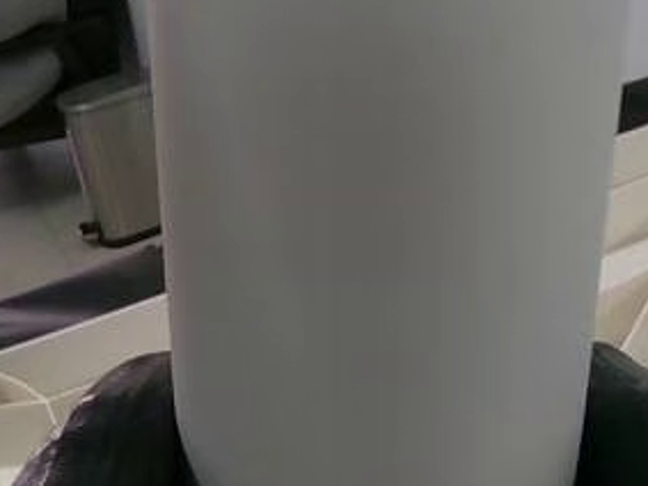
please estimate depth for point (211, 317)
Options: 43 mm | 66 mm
66 mm
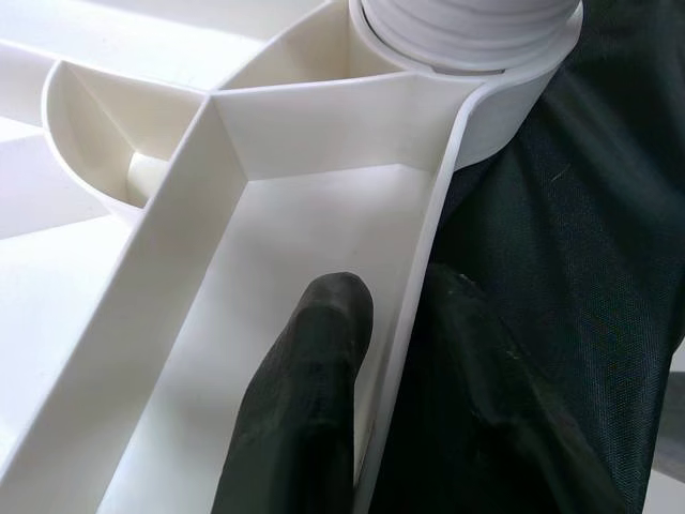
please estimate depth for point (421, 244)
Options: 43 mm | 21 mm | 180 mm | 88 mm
88 mm
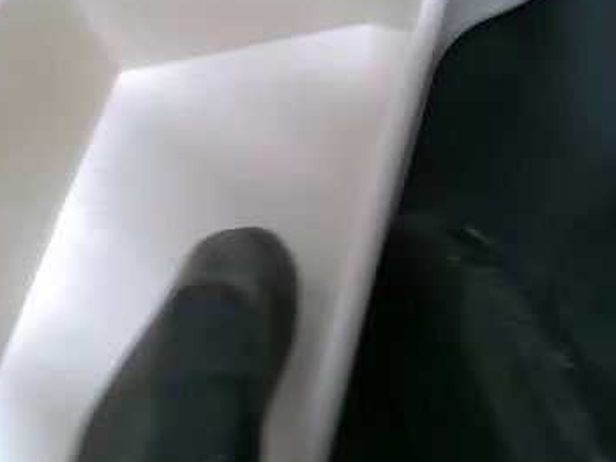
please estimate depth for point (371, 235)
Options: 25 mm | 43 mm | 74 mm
74 mm
